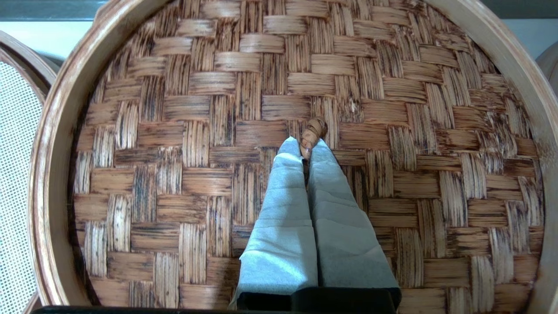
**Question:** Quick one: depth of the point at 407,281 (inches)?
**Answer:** Approximately 5.6 inches.

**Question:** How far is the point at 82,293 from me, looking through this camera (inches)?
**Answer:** Approximately 5.2 inches.

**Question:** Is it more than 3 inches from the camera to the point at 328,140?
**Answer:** Yes.

